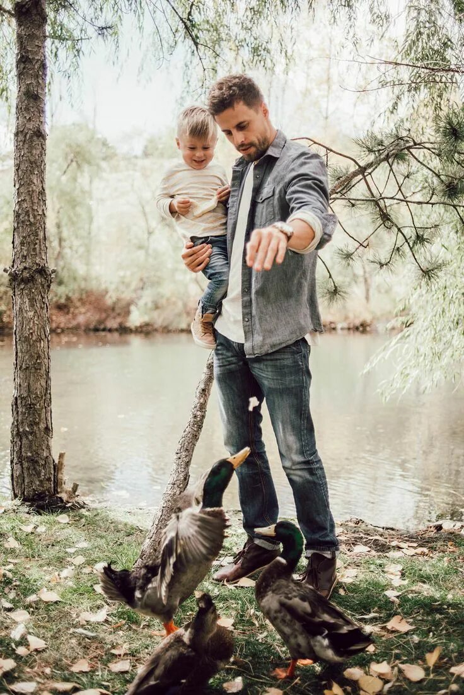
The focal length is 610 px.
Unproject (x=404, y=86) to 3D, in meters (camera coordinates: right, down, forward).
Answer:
(1.11, -1.69, 3.94)

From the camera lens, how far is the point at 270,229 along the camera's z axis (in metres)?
1.71

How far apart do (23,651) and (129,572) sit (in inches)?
17.0

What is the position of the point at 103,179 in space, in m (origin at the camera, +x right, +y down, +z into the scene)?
(-4.49, -5.85, 21.28)

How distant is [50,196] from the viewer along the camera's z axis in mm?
19297

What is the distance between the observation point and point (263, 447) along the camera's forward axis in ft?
8.74

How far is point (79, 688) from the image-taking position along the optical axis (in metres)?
1.95

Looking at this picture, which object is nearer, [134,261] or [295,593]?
[295,593]

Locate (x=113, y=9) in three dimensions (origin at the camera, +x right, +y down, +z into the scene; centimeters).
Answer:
(-80, -228, 412)

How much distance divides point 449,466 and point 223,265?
515 centimetres

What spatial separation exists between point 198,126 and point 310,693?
2.08 m

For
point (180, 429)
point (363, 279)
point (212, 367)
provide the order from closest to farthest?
point (212, 367), point (180, 429), point (363, 279)

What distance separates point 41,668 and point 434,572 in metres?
1.71

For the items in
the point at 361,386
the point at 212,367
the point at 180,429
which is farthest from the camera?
the point at 361,386

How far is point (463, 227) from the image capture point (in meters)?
4.07

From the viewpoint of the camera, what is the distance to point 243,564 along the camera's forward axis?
267cm

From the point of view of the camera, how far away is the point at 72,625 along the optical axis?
2318mm

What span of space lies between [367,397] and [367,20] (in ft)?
23.2

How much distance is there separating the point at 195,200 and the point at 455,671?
1956 millimetres

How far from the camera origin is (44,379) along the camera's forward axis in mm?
3695

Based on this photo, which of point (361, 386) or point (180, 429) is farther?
point (361, 386)

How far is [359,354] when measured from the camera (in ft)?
47.6
